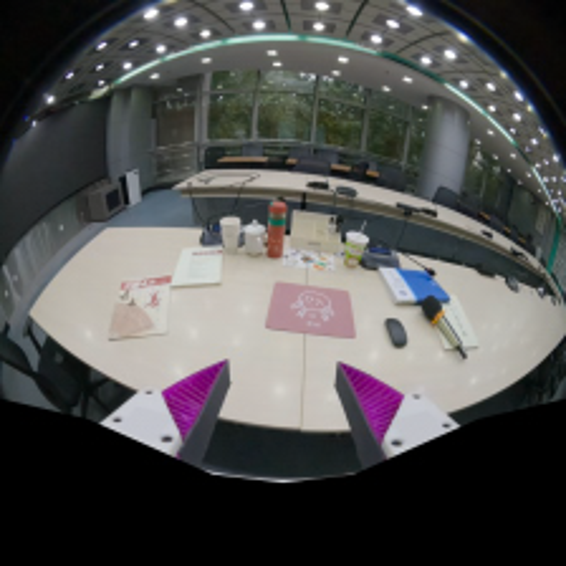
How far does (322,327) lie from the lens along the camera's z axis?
62.3 centimetres

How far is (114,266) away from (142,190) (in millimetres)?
4635

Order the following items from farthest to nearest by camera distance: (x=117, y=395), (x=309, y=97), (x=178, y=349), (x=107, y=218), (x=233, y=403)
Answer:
(x=309, y=97) → (x=107, y=218) → (x=117, y=395) → (x=178, y=349) → (x=233, y=403)

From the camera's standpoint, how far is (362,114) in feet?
12.677

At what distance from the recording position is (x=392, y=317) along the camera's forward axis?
0.674 metres

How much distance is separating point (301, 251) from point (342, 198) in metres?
1.113

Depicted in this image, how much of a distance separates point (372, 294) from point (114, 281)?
1.005 m

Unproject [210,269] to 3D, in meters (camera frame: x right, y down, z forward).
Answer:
(-0.266, -0.049, 0.784)

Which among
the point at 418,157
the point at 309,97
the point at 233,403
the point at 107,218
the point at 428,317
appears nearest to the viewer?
the point at 233,403

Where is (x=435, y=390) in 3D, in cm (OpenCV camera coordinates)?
(42.6, 30.2, 44.7)

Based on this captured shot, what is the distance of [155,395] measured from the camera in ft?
0.298

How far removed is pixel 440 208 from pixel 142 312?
323.0 centimetres

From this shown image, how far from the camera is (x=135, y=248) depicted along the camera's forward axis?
0.893 m

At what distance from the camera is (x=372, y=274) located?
0.865 metres

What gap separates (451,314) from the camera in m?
0.675

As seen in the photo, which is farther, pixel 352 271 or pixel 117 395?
pixel 117 395

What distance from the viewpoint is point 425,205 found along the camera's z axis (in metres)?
2.112

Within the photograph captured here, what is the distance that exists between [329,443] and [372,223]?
96.57 inches

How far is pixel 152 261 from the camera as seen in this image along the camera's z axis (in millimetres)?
822

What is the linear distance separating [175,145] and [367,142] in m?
4.698

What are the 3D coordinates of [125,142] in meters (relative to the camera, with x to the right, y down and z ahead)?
(-3.343, -2.945, 2.946)

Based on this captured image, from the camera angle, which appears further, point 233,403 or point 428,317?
point 428,317

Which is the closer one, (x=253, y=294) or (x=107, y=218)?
(x=253, y=294)
